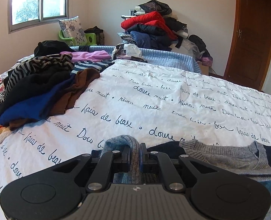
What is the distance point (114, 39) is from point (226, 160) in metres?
2.612

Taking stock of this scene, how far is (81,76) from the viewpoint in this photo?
14.96 inches

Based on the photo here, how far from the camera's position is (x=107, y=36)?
91.47 inches

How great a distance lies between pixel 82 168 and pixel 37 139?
212 millimetres

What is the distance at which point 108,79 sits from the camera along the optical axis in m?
0.417

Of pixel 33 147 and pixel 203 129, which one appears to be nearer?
pixel 33 147

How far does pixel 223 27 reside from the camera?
1.601 meters

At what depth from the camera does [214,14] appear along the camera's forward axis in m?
1.540

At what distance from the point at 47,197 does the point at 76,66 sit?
62.0 centimetres

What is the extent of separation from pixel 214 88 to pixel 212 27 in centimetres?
200.8

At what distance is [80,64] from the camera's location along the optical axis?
1.938 feet

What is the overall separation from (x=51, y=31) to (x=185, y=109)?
2.160 m

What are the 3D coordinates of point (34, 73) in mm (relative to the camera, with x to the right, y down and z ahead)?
(-259, -95, 276)

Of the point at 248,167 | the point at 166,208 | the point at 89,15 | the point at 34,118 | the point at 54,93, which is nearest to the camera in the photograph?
the point at 166,208

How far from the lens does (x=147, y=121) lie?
0.270 meters

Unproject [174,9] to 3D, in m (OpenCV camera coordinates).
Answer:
(0.612, -1.610, 1.722)

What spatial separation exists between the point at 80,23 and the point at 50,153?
7.376 feet

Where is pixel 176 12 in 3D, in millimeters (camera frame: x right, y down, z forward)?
(644, -1561, 1741)

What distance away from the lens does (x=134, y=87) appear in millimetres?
376

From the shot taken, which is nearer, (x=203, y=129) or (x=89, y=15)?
(x=203, y=129)

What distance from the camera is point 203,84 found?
44.8 cm

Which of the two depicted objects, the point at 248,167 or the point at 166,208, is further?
the point at 248,167

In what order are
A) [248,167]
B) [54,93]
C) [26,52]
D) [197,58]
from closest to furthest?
[248,167] < [54,93] < [26,52] < [197,58]
